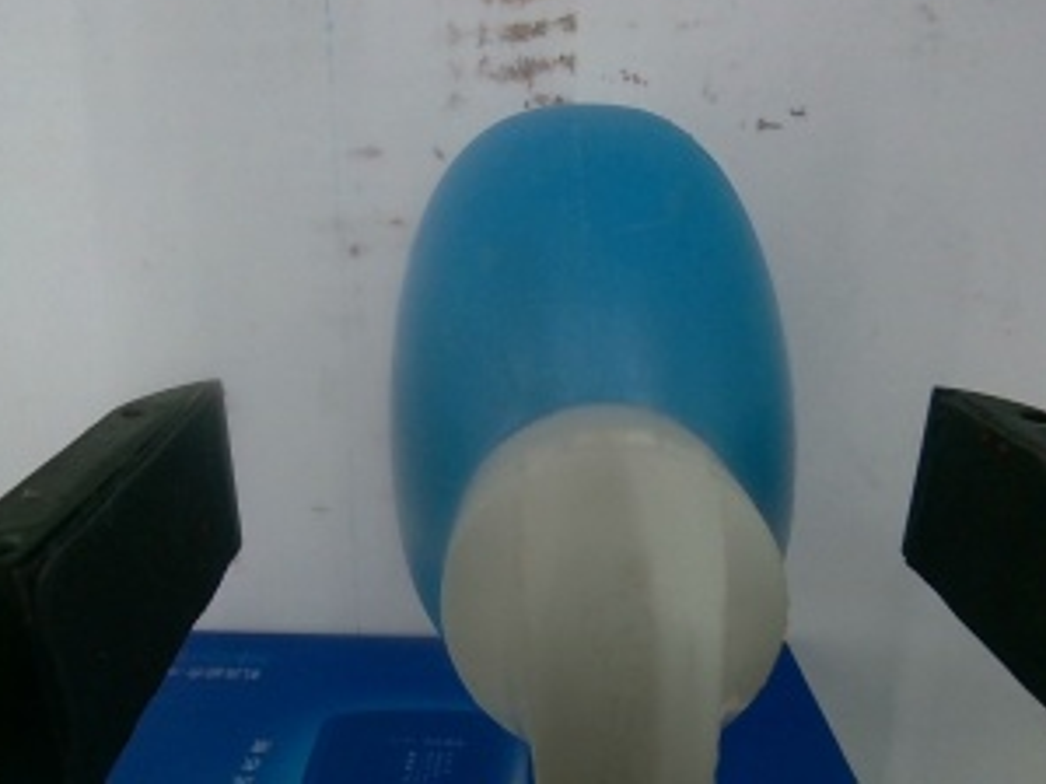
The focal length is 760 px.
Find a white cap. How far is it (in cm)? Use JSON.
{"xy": [610, 589], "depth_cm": 6.4}
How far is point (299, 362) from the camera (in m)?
0.26
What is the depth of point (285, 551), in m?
0.28
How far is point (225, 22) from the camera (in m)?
0.23
